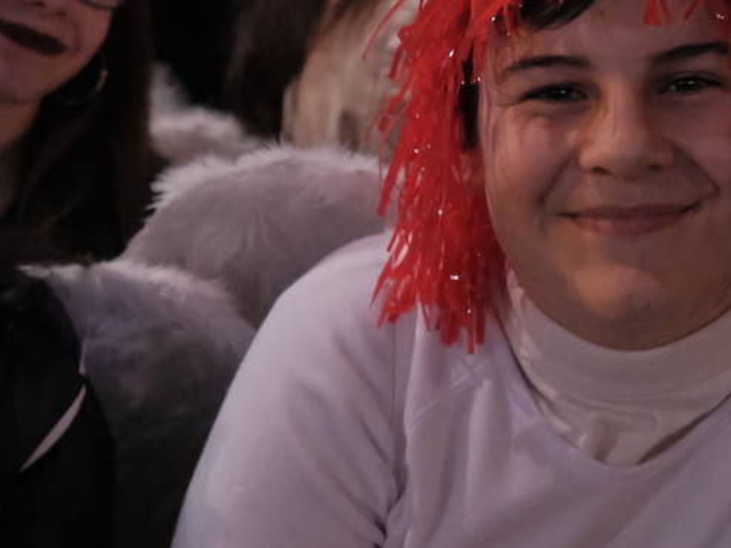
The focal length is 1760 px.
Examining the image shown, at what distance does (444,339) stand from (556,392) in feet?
0.36

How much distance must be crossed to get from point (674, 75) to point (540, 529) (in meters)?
0.42

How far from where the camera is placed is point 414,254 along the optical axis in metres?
1.59

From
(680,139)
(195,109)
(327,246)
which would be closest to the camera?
(680,139)

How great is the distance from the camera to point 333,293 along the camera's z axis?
164cm

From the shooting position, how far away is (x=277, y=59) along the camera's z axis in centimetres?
253

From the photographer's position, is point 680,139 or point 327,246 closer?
point 680,139

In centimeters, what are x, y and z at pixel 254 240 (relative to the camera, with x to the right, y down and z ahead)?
(-12, -4, 197)

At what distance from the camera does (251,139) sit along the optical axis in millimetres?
2598

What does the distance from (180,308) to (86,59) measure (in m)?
0.66

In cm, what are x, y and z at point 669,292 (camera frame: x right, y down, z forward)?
(25, 2, 151)

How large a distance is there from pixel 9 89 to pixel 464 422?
3.32ft

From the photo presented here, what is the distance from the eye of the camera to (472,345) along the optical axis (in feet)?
5.27

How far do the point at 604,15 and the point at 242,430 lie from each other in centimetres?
49

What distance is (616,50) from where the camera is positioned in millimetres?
1503

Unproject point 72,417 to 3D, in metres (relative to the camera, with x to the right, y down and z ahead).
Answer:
(-0.29, 0.14, 1.71)

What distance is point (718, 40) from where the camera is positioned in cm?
151

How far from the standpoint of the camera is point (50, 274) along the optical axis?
74.8 inches

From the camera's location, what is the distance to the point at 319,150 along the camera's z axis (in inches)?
78.9

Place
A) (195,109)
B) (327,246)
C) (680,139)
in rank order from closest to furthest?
(680,139), (327,246), (195,109)

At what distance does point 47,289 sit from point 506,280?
0.51m

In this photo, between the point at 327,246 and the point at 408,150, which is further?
the point at 327,246
